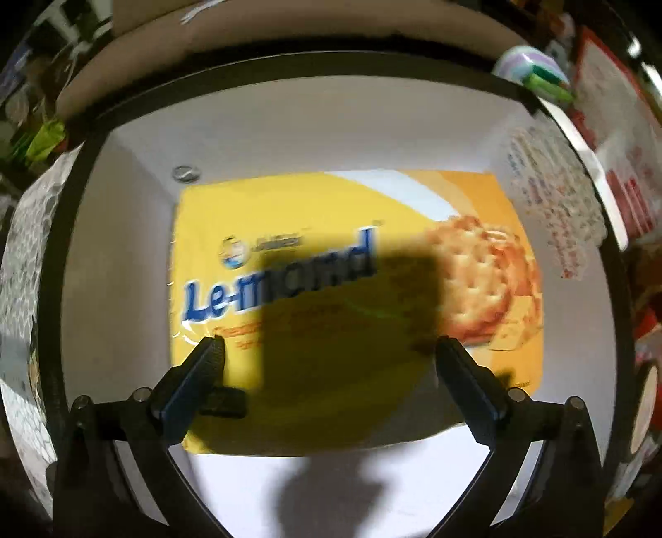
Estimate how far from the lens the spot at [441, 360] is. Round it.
0.10 m
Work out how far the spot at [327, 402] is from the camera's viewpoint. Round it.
0.11 m
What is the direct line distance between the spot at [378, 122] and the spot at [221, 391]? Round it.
0.17 m
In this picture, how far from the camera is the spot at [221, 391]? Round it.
0.11 m
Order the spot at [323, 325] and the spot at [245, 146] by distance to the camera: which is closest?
The spot at [323, 325]
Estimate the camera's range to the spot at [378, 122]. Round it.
0.13 m
